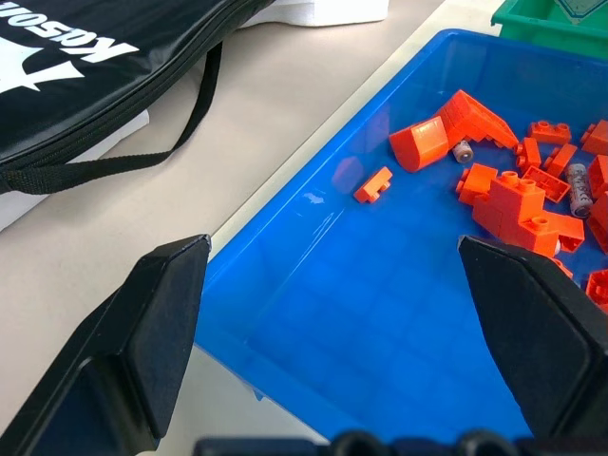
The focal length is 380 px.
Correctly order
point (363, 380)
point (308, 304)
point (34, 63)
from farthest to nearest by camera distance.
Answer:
point (34, 63) → point (308, 304) → point (363, 380)

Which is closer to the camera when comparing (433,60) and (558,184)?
(558,184)

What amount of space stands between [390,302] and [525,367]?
0.143 m

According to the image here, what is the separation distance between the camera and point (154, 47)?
252 millimetres

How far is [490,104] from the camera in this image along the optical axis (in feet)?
1.099

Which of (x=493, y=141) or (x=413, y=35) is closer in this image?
(x=493, y=141)

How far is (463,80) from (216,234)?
25.9 centimetres

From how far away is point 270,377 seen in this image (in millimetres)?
138

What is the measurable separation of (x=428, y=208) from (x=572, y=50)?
0.605ft

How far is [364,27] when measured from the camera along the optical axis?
18.36 inches

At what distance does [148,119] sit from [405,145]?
21.6cm

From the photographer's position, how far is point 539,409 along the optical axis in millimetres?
72

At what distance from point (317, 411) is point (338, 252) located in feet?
0.401

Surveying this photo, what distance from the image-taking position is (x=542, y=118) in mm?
319

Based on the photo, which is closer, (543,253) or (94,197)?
(543,253)

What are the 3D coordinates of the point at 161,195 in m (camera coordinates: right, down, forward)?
(-0.107, -0.026, 0.283)

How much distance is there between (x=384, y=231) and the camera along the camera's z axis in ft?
0.819

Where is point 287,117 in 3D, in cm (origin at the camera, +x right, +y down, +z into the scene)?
(-1.5, -10.3, 34.5)

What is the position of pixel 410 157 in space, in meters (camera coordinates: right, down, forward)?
(0.078, -0.053, 0.274)

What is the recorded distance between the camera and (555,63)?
29.6cm

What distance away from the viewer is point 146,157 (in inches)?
10.20

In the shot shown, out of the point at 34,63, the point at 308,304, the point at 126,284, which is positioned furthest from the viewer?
the point at 34,63

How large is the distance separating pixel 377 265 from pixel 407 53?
0.294m
